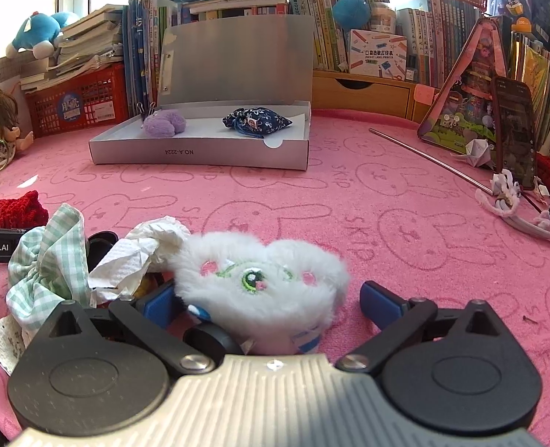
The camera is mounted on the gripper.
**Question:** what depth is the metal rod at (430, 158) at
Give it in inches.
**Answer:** 13.2 in

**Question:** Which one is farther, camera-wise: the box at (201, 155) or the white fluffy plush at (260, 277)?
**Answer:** the box

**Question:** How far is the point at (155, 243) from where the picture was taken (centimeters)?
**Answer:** 12.5 cm

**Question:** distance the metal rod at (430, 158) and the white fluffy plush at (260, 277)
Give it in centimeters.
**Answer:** 33.7 cm

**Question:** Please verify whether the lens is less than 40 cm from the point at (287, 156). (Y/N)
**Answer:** Y

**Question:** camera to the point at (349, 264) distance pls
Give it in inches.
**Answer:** 7.0 in

